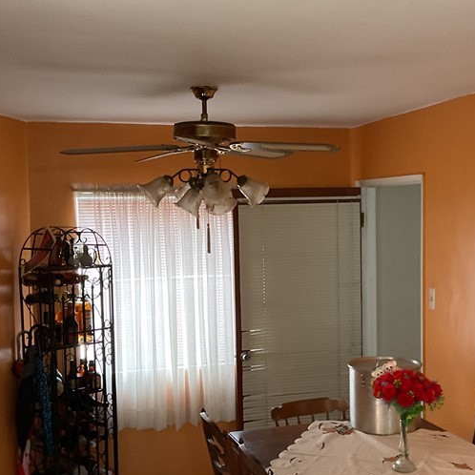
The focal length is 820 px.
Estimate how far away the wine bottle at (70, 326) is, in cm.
500.7
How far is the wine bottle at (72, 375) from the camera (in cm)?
503.7
